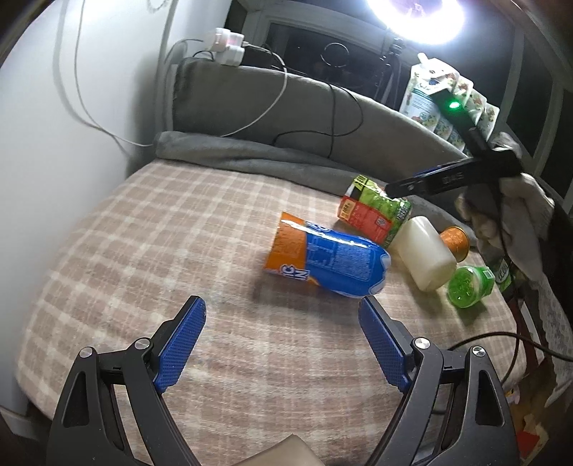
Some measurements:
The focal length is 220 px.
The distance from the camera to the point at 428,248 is 9.7in.
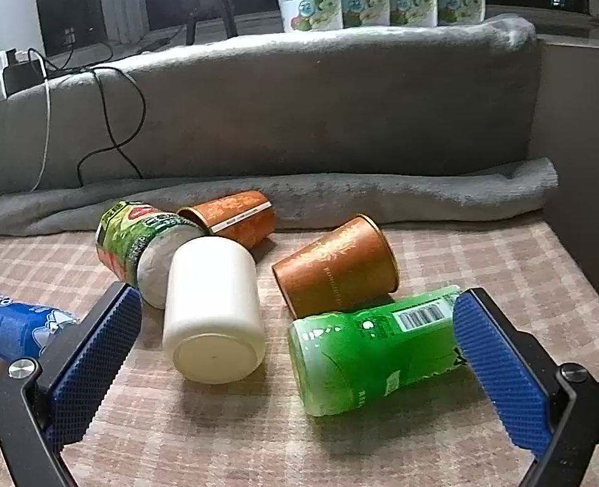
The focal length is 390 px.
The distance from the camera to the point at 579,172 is 15.8in.
